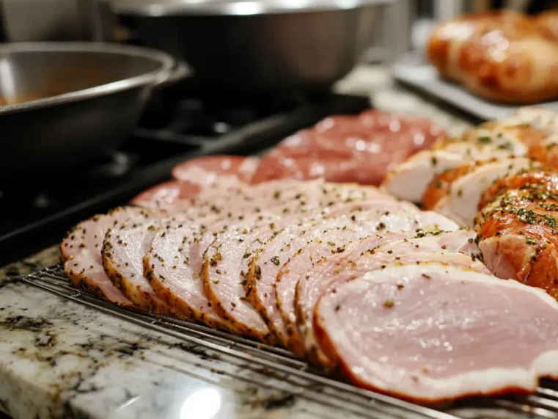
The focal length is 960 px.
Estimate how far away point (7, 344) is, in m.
0.540
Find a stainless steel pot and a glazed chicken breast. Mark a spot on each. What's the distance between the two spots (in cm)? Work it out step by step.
Stainless steel pot: at (260, 36), depth ~ 80.7 cm
Glazed chicken breast: at (505, 59), depth ~ 85.2 cm
Gap across the image ~ 21.2 cm
Depth gap = 85.2 - 80.7 = 4.5 cm
Distance = sqrt(gap across the image**2 + depth gap**2) = sqrt(21.2**2 + 4.5**2) = 21.7 cm
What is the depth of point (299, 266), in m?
0.555
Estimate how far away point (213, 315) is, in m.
0.546
